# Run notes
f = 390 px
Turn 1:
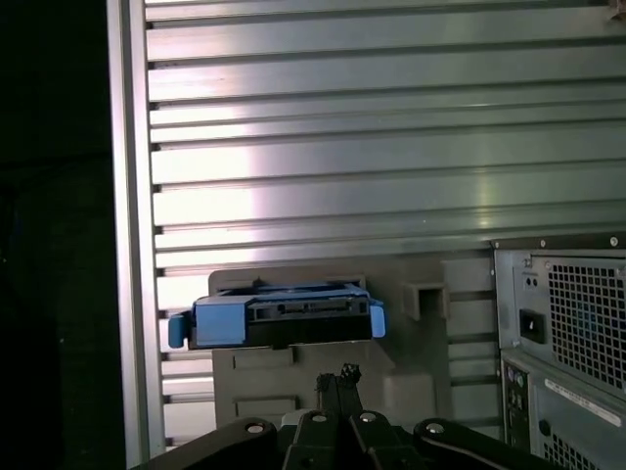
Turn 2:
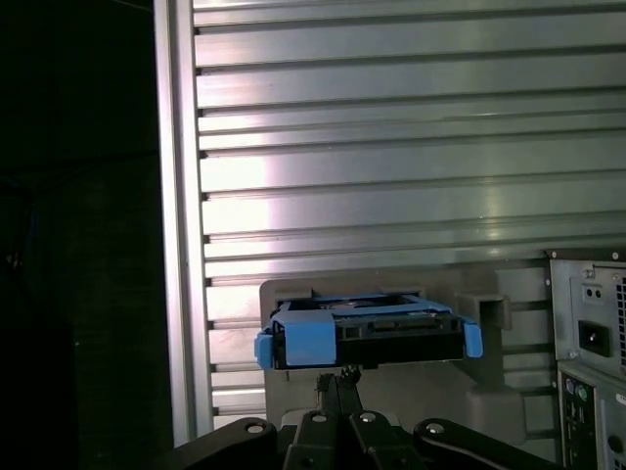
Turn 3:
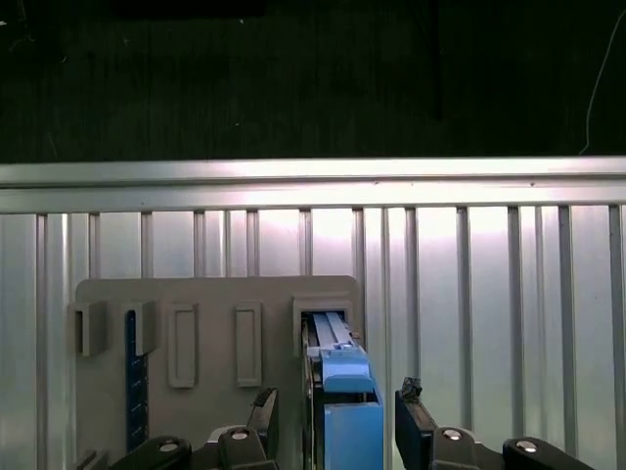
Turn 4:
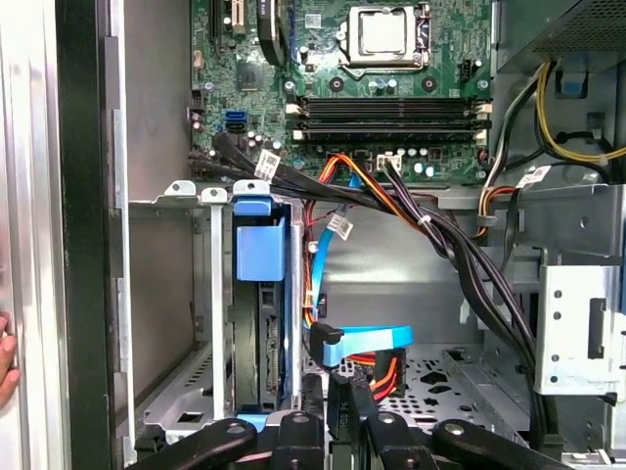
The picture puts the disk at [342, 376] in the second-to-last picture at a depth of 13 cm.
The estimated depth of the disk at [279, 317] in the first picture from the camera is 21 cm.
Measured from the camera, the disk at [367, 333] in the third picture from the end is 20 cm away.
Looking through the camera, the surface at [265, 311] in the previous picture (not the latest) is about 28 cm away.
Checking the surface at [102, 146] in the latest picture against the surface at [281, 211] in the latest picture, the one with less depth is the surface at [102, 146] in the latest picture.
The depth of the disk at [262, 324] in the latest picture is 19 cm.
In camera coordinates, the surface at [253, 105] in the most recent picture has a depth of 32 cm.
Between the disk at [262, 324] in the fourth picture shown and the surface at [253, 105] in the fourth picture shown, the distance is 20 cm.
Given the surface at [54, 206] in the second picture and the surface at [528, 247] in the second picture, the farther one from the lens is the surface at [54, 206] in the second picture.
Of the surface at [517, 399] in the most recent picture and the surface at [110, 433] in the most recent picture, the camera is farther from the surface at [517, 399] in the most recent picture.
